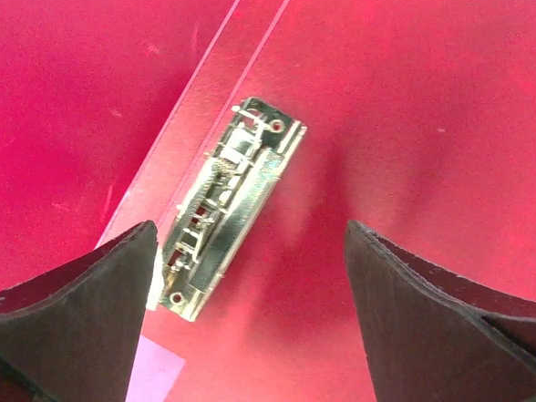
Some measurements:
How long is the metal clip please (inches)?

It comes to about 3.9 inches.

Looking at the metal clip, how wide is it (inches)?

Just about 1.2 inches.

Estimate the camera's range to the metal clip. Give it in inches.

Approximately 6.8 inches.

I want to know how far the metal clip located at (228, 205) is from the pink square located at (159, 377). Give it in inches.

Looks like 3.3 inches.

